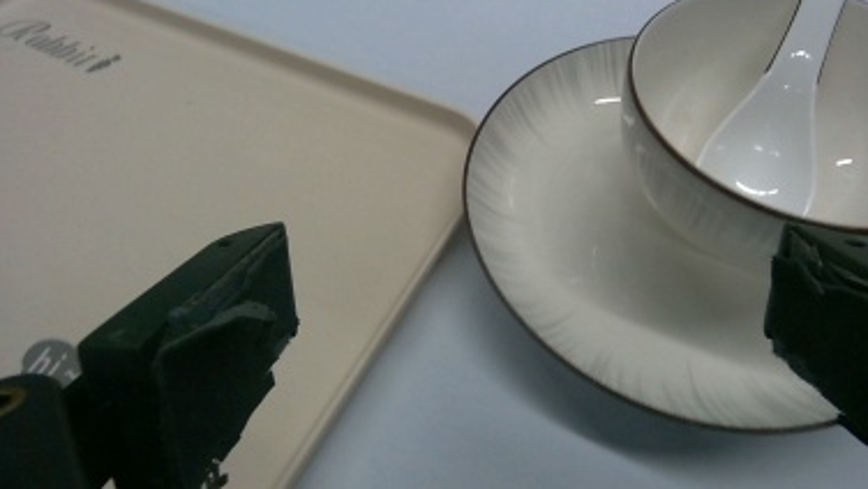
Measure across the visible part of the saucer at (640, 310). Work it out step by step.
Real size ~ 15.7 cm
Edges: (517, 81), (712, 424)
Size in the image = sqrt((712 - 517)**2 + (424 - 81)**2) = 395 px
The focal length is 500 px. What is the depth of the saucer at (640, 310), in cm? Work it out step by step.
Depth = focal length * real size / size in the image = 500 * 15.7 / 395 = 19.9 cm
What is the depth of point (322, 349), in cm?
19.7
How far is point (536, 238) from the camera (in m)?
0.212
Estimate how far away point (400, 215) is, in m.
0.229
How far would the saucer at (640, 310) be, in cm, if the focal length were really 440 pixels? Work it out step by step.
Depth = focal length * real size / size in the image = 440 * 15.7 / 395 = 17.5 cm
